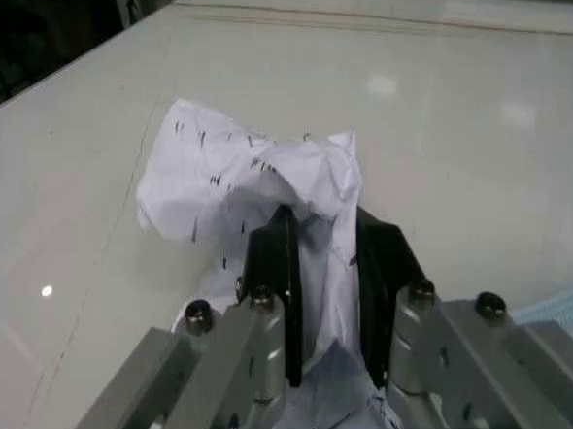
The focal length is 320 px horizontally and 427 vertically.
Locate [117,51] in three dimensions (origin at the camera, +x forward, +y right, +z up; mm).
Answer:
(290, -158, 113)

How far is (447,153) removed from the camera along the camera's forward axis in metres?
0.177

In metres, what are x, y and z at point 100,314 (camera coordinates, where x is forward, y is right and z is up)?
(0.126, -0.076, -0.031)

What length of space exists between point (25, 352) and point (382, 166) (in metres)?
0.172

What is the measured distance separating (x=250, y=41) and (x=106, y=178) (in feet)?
0.534

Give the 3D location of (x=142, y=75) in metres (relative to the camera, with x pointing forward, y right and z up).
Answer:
(0.256, -0.118, 0.085)

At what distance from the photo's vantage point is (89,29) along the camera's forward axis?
1527 millimetres

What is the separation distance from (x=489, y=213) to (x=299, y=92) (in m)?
0.132

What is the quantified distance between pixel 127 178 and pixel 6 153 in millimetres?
96

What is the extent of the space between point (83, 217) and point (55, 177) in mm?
42

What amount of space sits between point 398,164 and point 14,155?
0.784 feet

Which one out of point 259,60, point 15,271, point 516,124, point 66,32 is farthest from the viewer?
point 66,32

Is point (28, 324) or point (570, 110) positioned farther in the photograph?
point (570, 110)

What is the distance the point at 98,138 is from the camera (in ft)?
0.669

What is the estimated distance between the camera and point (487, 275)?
0.423ft

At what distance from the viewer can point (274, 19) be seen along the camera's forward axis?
12.24 inches

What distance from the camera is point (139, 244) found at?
0.147 metres

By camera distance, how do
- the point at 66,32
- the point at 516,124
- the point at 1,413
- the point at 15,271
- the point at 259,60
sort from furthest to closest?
the point at 66,32, the point at 259,60, the point at 516,124, the point at 15,271, the point at 1,413

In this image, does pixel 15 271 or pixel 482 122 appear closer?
pixel 15 271

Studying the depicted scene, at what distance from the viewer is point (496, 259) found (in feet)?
0.438

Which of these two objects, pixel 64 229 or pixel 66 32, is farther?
pixel 66 32

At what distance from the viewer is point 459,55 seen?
0.245 meters

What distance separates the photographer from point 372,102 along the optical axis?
212 millimetres
